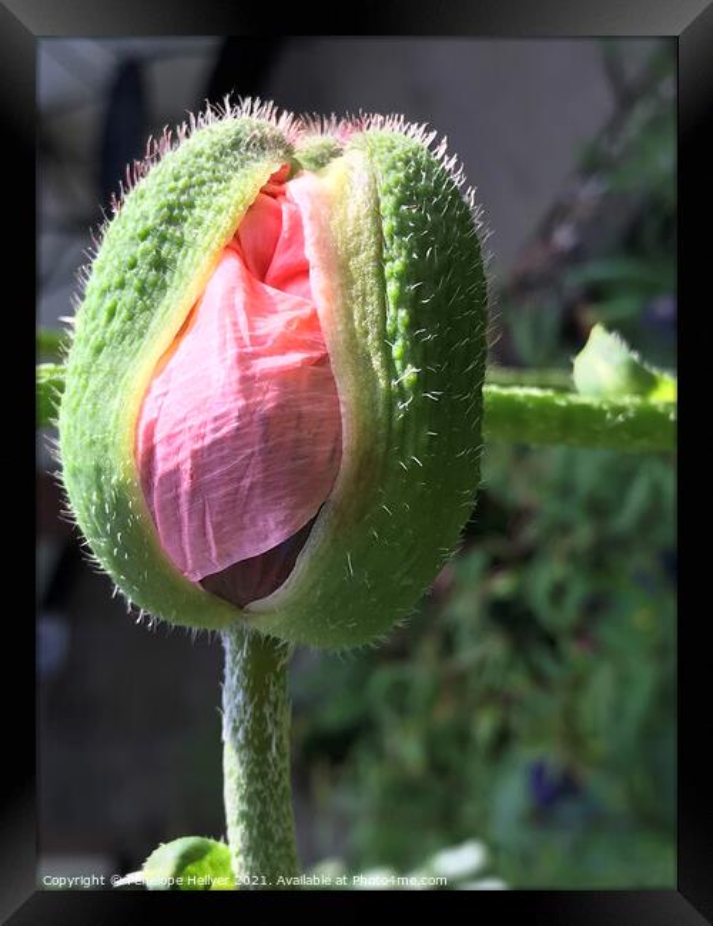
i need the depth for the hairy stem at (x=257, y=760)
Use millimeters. About 161 millimeters from the camera.
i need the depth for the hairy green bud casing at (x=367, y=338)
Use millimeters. About 144 millimeters from the camera.
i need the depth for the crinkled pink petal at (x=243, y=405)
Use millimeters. About 141 millimeters from the camera.
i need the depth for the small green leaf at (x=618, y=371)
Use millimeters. About 189 millimeters from the camera.
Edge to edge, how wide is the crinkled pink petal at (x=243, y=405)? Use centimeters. 1.4 centimeters
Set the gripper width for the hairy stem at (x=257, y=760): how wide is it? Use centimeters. Around 0.5 centimeters across.
